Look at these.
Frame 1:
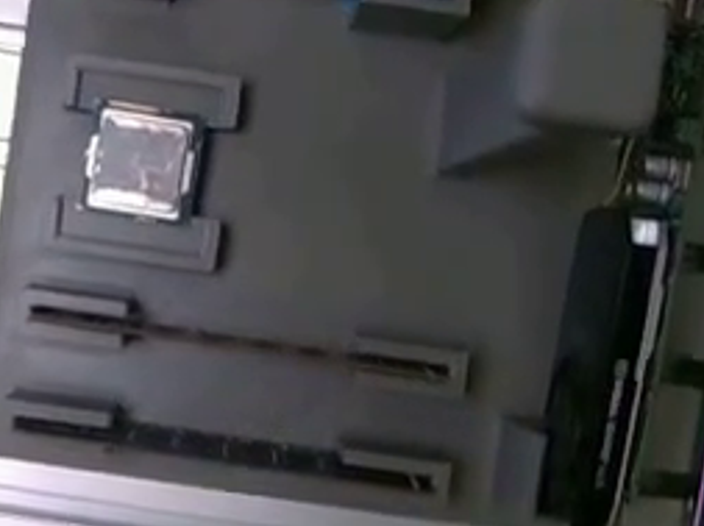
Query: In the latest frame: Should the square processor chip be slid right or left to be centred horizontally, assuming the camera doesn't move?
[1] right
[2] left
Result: 1
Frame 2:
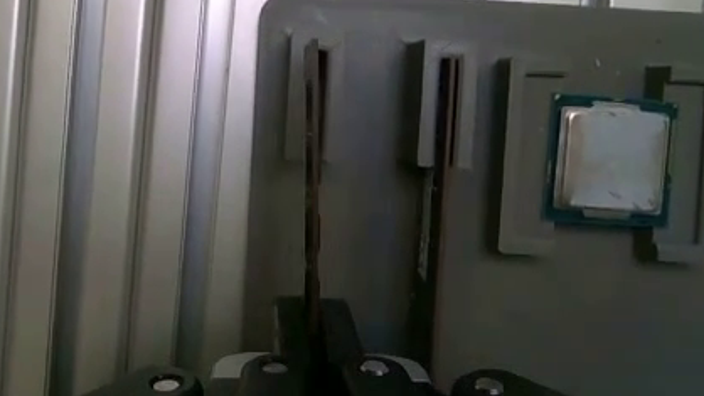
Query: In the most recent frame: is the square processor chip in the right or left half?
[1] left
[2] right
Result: 2
